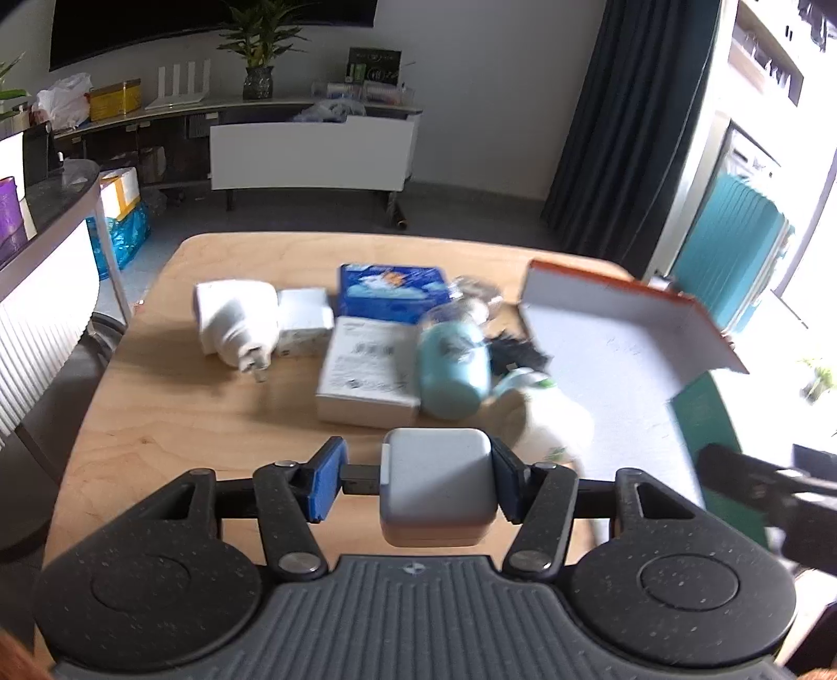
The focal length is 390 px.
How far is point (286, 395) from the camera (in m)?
0.246
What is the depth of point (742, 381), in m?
0.138
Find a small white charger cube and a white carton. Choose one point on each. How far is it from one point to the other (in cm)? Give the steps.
Small white charger cube: at (437, 475), depth ≈ 12.3 cm
White carton: at (367, 378), depth ≈ 23.3 cm
Gap across the image ≈ 4.5 cm
Depth gap = 23.3 - 12.3 = 11.0 cm
Straight-line distance = √(gap across the image² + depth gap²) = √(4.5² + 11.0²) = 11.9 cm
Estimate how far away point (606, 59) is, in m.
1.043
